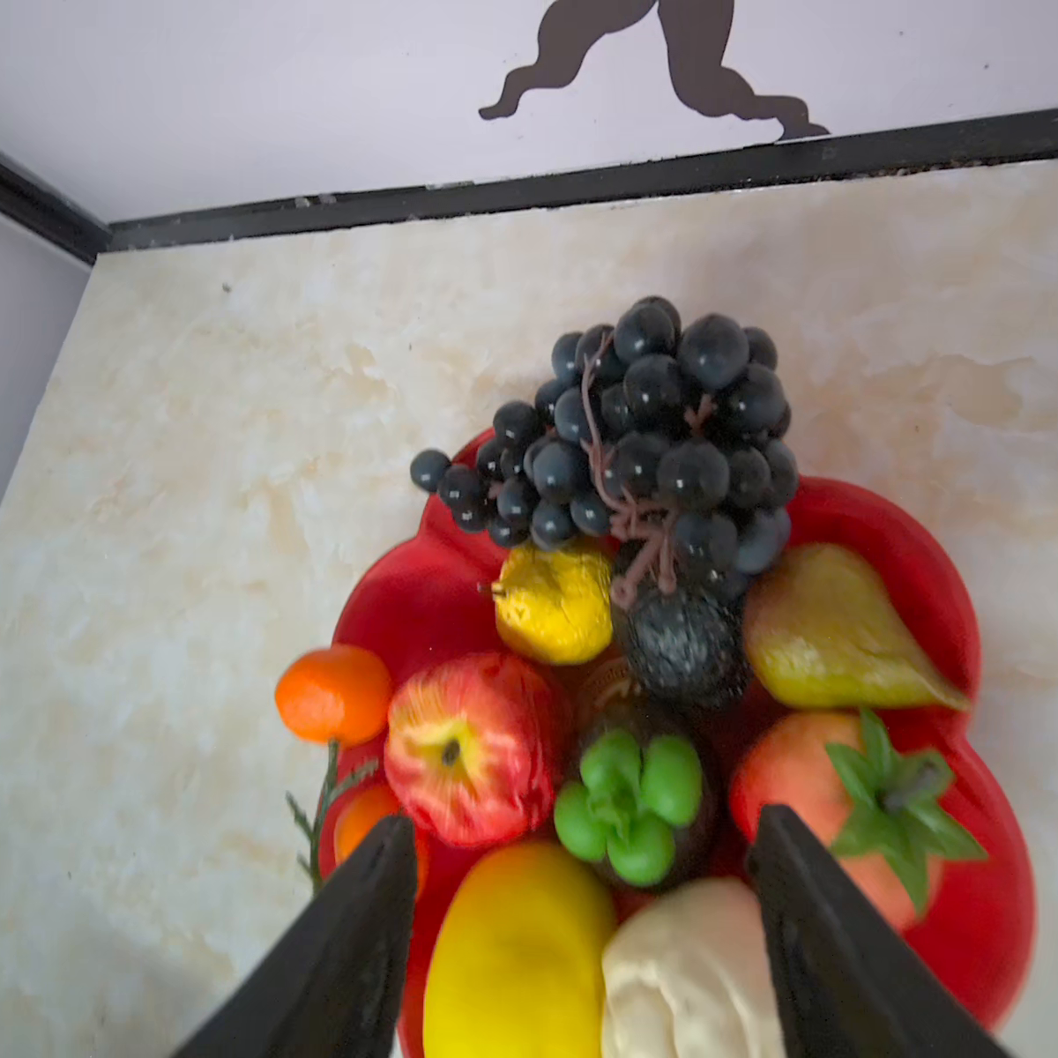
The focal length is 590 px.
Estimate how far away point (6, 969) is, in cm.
35.3
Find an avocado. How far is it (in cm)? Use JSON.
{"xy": [679, 642], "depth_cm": 20.6}
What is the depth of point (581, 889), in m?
0.202
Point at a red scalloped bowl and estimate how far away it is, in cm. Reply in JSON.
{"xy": [904, 540], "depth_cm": 19.3}
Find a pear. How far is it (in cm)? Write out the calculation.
Position in the image: (831, 631)
Opposite edges: (779, 700), (898, 614)
Size in pixels = √((898 − 779)² + (700 − 614)²) = 147 px
Actual size ≈ 4.3 cm
Depth = focal length × actual size ÷ size in pixels = 590 × 4.3 ÷ 147 = 17.3 cm
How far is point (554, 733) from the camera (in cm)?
22.3
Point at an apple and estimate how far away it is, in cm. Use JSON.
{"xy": [470, 746], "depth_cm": 20.9}
